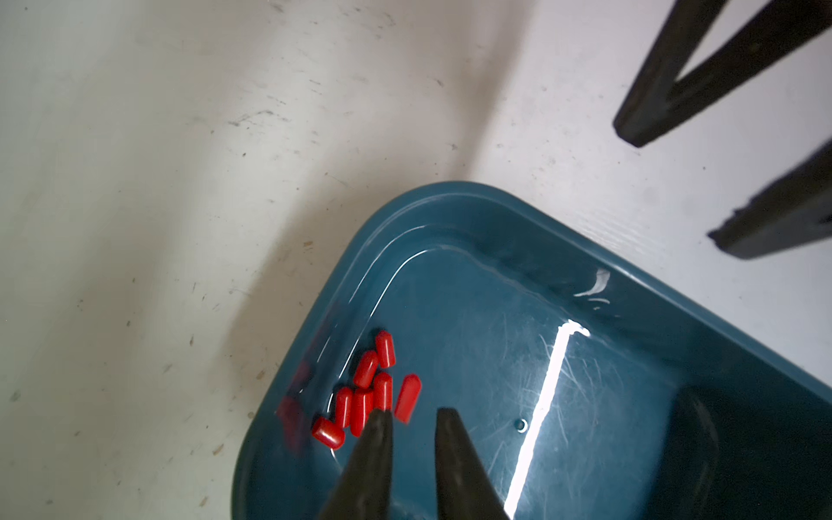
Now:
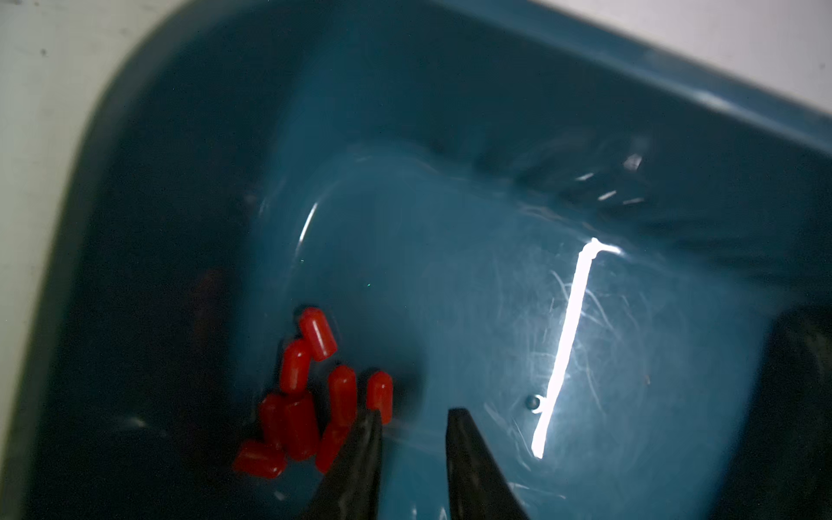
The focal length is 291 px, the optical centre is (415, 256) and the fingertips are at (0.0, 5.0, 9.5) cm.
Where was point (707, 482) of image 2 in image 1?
[634, 506]
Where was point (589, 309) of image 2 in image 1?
[562, 365]
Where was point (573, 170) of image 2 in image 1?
[557, 275]
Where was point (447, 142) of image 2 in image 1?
[487, 247]
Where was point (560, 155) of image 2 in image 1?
[551, 268]
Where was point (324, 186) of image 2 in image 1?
[408, 256]
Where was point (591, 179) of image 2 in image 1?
[569, 284]
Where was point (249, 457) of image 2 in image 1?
[323, 432]
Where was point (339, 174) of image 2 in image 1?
[418, 250]
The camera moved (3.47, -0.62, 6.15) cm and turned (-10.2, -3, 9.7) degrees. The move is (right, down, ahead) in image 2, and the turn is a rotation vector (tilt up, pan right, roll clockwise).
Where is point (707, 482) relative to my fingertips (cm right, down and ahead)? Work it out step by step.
Same point in image 1: (634, 506)
Lens distortion: small
Without the rotation = (634, 506) rotated by (10.2, 3, -9.7) degrees = (664, 399)
Parallax in y = 399 - 482 = -83 px
Pixels from centre = 399 - 256 = 143 px
Depth = (focal length × move down - pixels from centre × move ahead) / parallax = (291 × (-0.62) - 143 × 6.15) / (-83) = (-180.42 - 879.45) / (-83) = -1059.87 / (-83) = 12.8 cm
Right of the camera ≈ 12.9 cm
Down from the camera ≈ 9.3 cm
From the fingertips = (right, down, depth) - fingertips = (12.9, 9.3, 12.8) - (0.0, 5.0, 9.5) = (12.9, 4.3, 3.3) cm
Would the fingertips close on that exact spot? no
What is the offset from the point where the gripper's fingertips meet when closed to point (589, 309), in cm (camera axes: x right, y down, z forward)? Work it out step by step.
Same point in image 1: (562, 365)
Lens distortion: small, but non-square pixels can throw off triangulation
Depth by eye ≈ 11.3 cm
Right of the camera ≈ 6.8 cm
Down from the camera ≈ 1.9 cm
From the fingertips = (right, down, depth) - fingertips = (6.8, 1.9, 11.3) - (0.0, 5.0, 9.5) = (6.8, -3.1, 1.8) cm
Would the fingertips close on that exact spot? no
